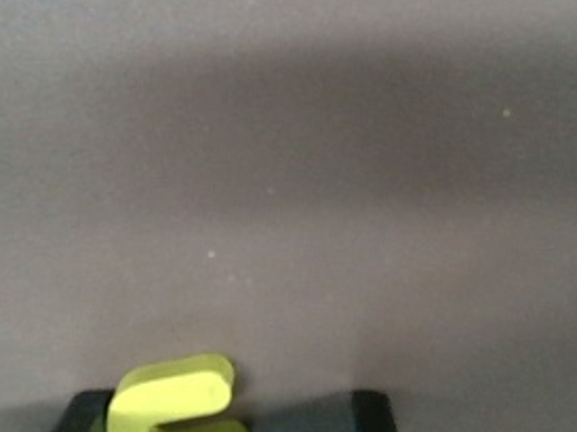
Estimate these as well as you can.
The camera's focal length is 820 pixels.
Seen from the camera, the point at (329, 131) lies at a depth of 14.4cm.
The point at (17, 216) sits 14.8cm from the camera.
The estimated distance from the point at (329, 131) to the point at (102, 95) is 4.0cm.
